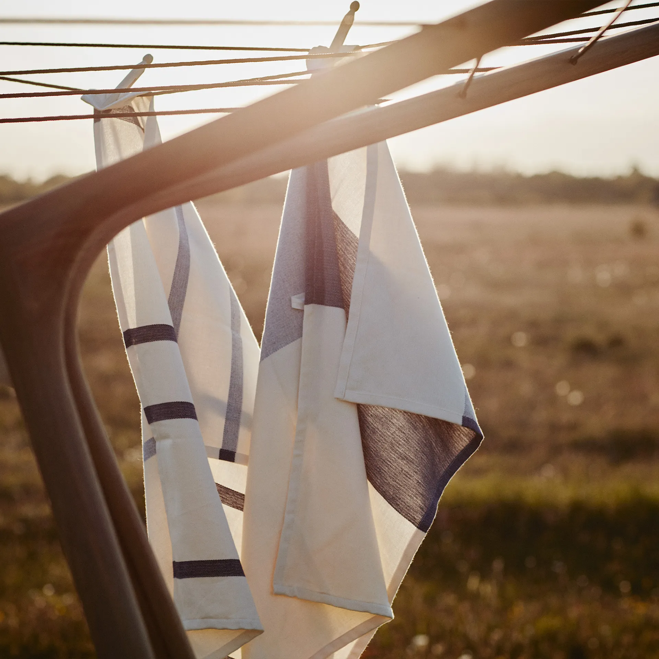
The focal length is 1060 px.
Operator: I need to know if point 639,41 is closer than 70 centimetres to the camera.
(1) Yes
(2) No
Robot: 2
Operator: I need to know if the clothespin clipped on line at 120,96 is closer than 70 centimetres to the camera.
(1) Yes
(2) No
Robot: 2
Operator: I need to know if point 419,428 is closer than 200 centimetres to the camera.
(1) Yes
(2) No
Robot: 1
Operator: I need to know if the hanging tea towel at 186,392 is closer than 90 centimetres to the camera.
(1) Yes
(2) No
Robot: 2
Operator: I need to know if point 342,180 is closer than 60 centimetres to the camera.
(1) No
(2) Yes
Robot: 1
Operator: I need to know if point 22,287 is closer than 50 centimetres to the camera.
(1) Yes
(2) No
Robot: 2
